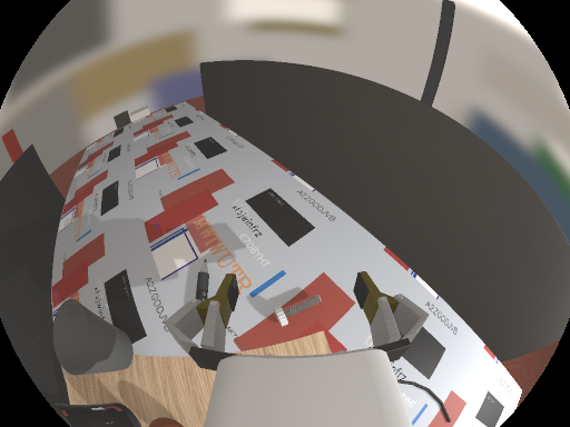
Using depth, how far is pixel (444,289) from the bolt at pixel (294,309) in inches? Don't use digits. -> Fifteen inches.
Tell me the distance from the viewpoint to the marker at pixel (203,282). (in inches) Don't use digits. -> Eight inches.
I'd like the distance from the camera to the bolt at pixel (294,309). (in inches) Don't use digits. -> Eight inches.
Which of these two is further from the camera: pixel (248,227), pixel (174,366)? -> Pixel (248,227).
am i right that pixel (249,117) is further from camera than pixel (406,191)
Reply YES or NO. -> YES.
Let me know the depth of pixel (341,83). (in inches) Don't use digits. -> Twelve inches.
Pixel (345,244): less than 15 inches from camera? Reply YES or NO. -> YES.
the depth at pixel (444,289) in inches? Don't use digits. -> Twelve inches.
